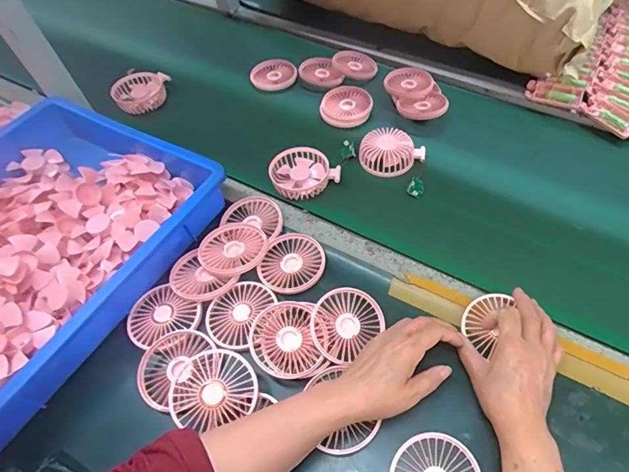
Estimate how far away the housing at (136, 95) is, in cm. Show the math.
Edges: (109, 93), (167, 94)
Actual size ≈ 10.9 cm
Size in pixels = sqrt((167 - 109)^2 + (94 - 93)^2) = 58 px
Focal length ≈ 420 px
Distance = focal length * actual size / size in pixels = 420 * 10.9 / 58 = 78.9 cm
